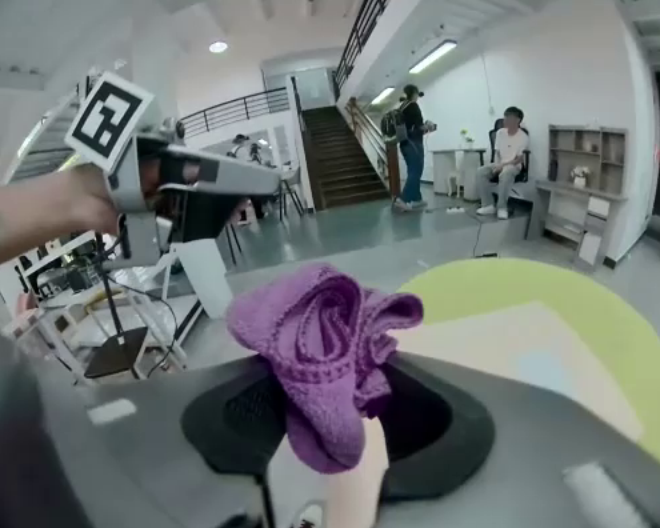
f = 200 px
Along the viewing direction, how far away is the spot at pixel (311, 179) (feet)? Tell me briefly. Roughly 10.2 feet.
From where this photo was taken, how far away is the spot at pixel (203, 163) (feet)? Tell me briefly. Looks like 0.4 feet.
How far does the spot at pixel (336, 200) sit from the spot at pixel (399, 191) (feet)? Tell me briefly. 3.7 feet
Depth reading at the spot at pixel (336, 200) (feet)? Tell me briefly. About 11.3 feet from the camera.
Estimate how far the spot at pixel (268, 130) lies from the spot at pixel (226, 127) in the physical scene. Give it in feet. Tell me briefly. About 4.8 feet, straight-line.
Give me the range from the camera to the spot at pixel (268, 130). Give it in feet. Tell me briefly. Roughly 18.5 feet.
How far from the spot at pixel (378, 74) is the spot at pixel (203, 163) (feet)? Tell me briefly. Straight line: 15.3 feet.
